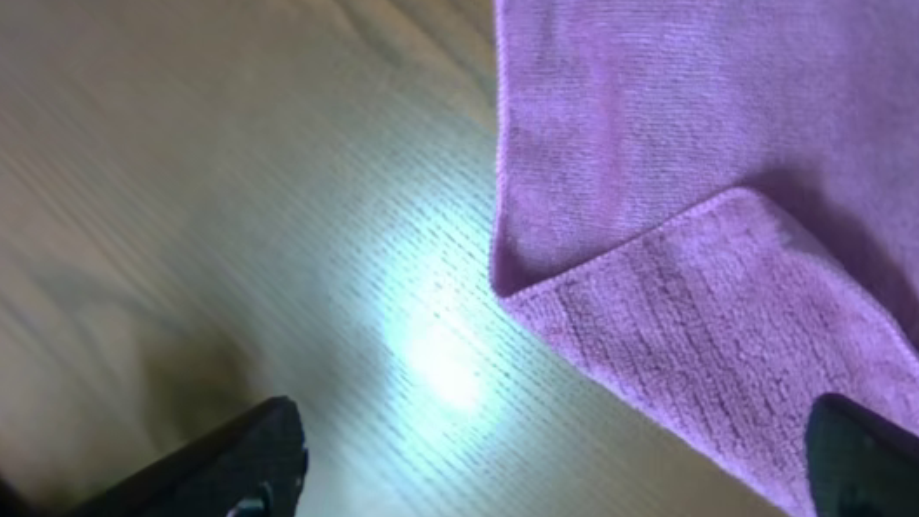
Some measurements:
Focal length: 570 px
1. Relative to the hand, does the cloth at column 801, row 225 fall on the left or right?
right
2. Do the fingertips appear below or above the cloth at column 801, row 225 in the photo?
below
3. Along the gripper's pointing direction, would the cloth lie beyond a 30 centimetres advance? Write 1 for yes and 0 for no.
0
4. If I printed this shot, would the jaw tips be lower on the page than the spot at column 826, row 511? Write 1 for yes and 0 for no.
0
